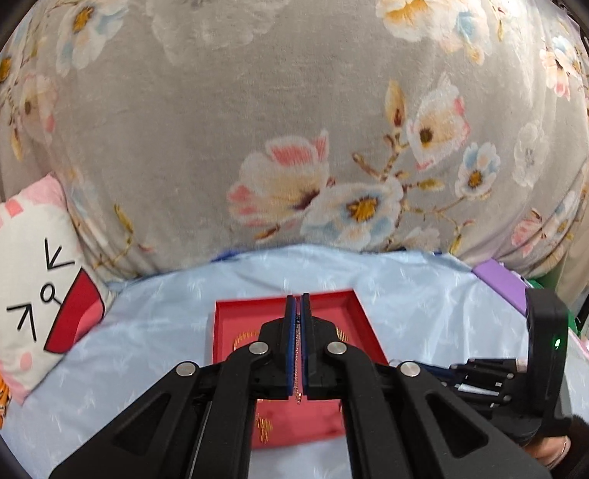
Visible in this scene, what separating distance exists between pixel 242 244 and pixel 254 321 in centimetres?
16.1

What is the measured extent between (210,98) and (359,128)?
23.6 centimetres

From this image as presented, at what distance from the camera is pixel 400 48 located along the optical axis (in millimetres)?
256

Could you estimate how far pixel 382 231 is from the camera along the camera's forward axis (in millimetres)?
514

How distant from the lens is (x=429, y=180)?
16.98 inches

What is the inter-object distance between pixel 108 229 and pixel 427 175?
0.672 metres

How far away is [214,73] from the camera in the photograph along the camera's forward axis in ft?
0.843

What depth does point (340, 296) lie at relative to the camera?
0.414 metres

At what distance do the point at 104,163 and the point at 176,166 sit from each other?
0.480ft

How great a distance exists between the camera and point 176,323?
36.7cm

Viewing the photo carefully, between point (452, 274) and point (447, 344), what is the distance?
0.216 m

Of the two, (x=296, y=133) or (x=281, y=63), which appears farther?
(x=296, y=133)

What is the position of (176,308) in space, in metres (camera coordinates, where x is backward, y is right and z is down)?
(-0.389, -0.221, 0.129)

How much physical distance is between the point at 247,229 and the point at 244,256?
0.061 m

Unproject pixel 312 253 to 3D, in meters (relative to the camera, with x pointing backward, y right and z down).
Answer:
(-0.489, 0.037, 0.028)

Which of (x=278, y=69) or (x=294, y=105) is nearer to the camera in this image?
(x=278, y=69)

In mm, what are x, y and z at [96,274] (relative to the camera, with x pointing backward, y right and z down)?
(-413, -473, 83)

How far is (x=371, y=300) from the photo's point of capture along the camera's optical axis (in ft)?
1.422

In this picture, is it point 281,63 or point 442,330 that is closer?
point 281,63

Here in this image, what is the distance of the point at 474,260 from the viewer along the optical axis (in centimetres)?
56.2

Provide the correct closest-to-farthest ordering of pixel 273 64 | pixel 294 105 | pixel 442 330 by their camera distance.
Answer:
1. pixel 273 64
2. pixel 294 105
3. pixel 442 330

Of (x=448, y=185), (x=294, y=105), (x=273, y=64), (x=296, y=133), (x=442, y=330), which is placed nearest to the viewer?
(x=273, y=64)

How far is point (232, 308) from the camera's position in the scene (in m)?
0.385
